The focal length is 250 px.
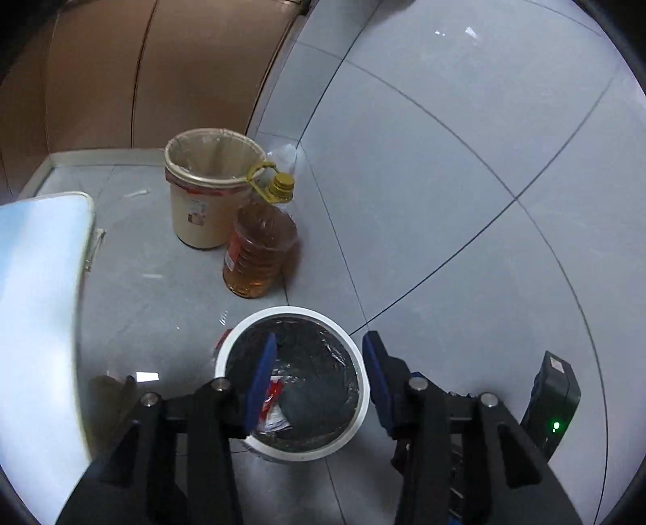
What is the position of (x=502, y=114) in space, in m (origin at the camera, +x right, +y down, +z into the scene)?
(0.211, -0.181, 0.183)

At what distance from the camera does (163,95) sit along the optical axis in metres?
0.539

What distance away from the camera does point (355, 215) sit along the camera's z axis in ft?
1.451

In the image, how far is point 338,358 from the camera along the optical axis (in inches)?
16.69

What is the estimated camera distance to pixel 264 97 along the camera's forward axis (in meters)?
0.622

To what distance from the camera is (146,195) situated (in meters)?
0.678

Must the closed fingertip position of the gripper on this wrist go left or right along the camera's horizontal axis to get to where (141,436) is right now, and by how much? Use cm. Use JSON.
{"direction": "left", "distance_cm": 5.1}

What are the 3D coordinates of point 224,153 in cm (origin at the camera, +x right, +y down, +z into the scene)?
(-28.1, -34.9, 63.1)

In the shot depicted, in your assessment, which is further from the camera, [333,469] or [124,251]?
[124,251]

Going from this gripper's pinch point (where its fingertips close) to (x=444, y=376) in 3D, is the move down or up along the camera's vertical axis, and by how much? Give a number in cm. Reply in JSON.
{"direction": "down", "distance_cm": 9.6}

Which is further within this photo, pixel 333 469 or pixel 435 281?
pixel 333 469

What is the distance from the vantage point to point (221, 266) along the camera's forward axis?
26.70 inches

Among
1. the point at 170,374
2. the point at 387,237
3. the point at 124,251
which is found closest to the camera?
the point at 387,237

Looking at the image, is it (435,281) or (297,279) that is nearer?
(435,281)

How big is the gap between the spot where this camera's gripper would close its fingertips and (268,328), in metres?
0.288

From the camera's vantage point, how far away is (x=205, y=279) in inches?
24.94

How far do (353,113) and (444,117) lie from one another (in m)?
0.246

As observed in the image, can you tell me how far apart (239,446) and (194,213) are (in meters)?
0.562

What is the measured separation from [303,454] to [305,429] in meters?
0.118

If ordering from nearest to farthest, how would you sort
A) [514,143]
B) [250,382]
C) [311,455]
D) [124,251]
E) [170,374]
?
[250,382], [514,143], [311,455], [170,374], [124,251]

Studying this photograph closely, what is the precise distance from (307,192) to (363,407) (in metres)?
0.517

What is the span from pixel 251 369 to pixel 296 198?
0.649m

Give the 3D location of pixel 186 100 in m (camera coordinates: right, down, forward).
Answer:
(-0.445, -0.571, 0.592)

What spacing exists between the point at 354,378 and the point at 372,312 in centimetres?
11.9

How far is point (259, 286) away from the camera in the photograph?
63.6cm

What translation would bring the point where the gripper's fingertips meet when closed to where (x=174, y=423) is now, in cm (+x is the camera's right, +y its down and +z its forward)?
(-4.6, 1.4, -7.2)

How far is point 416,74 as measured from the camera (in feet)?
0.946
